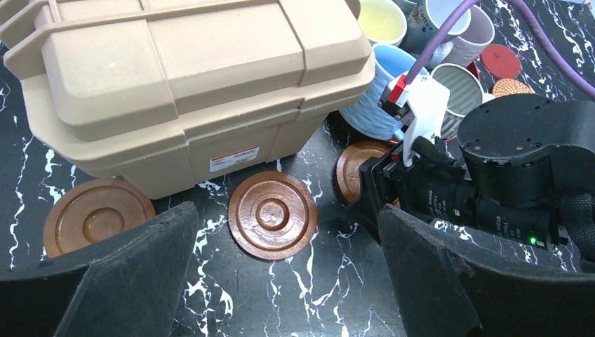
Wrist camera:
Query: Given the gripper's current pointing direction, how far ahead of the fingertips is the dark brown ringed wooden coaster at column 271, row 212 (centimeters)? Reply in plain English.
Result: Along where the gripper points, the separation between its tips and the dark brown ringed wooden coaster at column 271, row 212 is 11.8 cm.
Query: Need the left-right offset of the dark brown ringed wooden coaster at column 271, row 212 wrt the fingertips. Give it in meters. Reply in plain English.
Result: The left/right gap between the gripper fingers and the dark brown ringed wooden coaster at column 271, row 212 measures 0.022 m left.
